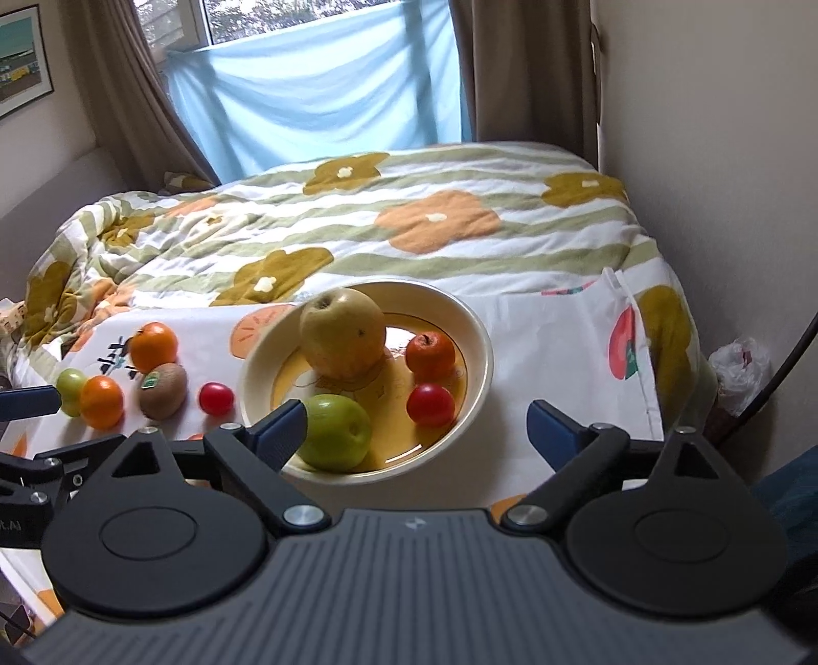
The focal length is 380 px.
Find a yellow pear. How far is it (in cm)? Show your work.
Location: (342, 333)
Endpoints: (299, 341), (386, 338)
Apparent span = √((386 − 299)² + (341 − 338)²) = 87 px
True span ≈ 6.9 cm
Depth = focal length × true span / apparent span = 380 × 6.9 / 87 = 30.1 cm
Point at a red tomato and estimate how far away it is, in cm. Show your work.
Location: (431, 405)
Endpoints: (406, 406), (455, 406)
Apparent span = 455 − 406 = 49 px
True span ≈ 3.3 cm
Depth = focal length × true span / apparent span = 380 × 3.3 / 49 = 25.6 cm
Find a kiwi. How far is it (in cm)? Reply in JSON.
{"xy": [163, 390], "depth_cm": 29.2}
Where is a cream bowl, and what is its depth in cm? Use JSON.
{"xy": [480, 327], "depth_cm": 29.2}
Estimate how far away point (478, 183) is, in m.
0.974
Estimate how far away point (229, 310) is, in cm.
42.1
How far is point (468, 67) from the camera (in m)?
1.201
